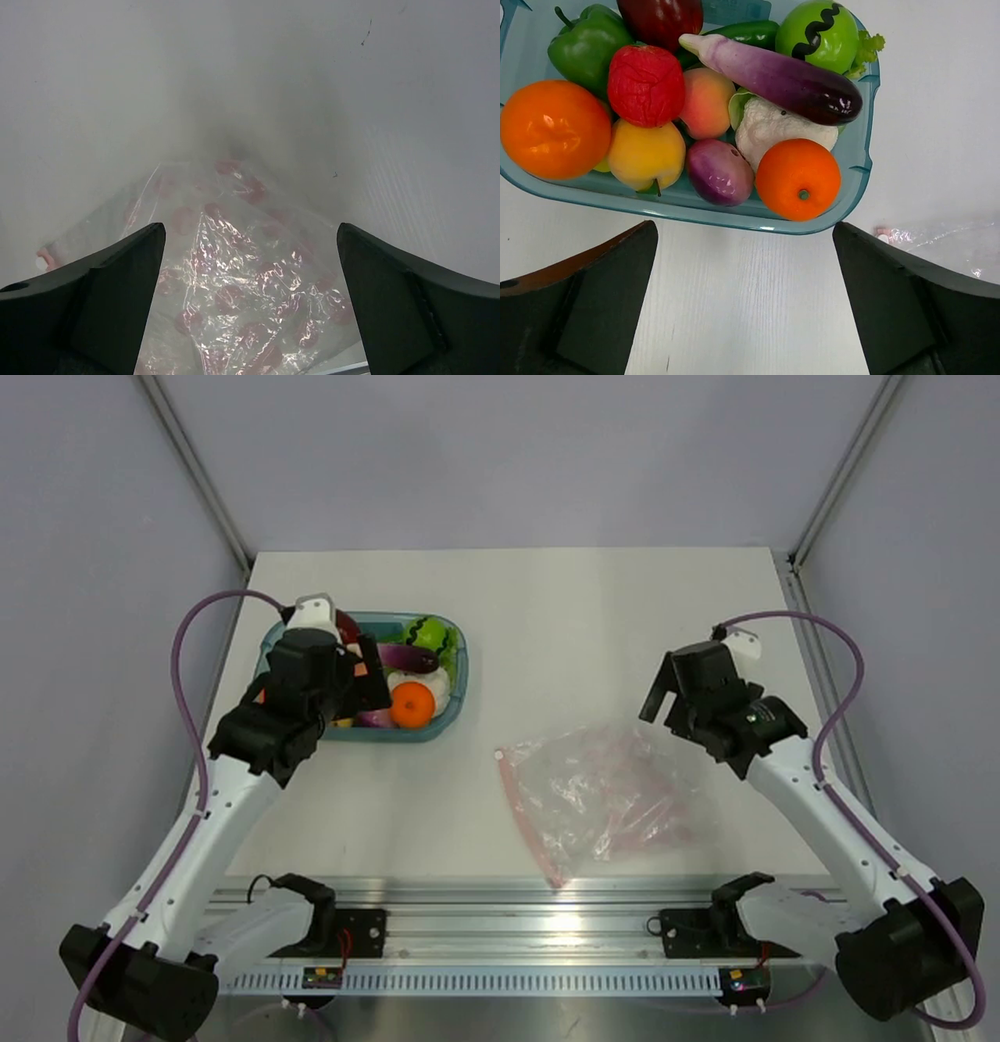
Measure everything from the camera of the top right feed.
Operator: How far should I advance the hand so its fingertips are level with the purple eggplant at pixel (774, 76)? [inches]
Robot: about 6.4 inches
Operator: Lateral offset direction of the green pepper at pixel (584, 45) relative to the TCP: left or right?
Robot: left
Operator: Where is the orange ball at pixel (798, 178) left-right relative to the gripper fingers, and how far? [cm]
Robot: 4.1 centimeters right
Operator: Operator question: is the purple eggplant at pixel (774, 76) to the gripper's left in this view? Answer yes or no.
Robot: no
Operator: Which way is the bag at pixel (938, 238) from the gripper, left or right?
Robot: right
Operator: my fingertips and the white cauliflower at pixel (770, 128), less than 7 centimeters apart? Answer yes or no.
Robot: no
